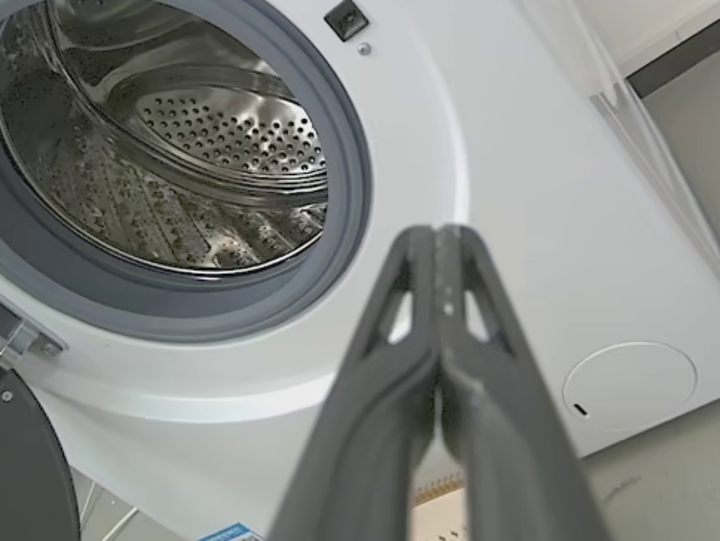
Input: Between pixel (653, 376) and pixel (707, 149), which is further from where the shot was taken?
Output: pixel (707, 149)
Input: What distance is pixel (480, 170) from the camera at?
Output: 503 millimeters
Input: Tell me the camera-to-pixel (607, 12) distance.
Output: 999 millimeters
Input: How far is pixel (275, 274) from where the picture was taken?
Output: 638 millimeters
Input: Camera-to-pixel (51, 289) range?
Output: 651 millimeters
